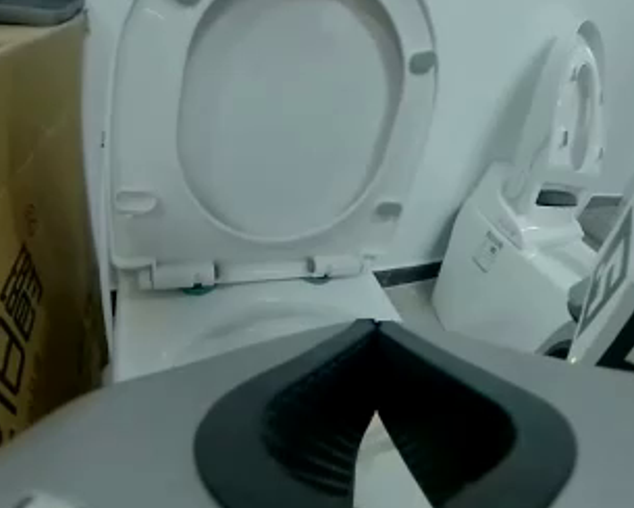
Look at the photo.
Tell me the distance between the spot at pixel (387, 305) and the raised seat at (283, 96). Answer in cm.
32.0 centimetres
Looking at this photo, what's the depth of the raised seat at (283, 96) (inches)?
11.5 inches
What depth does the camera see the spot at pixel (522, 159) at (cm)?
63.7 centimetres
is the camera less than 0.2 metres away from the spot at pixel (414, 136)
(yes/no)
No
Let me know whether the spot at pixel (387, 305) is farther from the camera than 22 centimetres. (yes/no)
Yes
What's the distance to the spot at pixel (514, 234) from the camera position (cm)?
67.4 centimetres
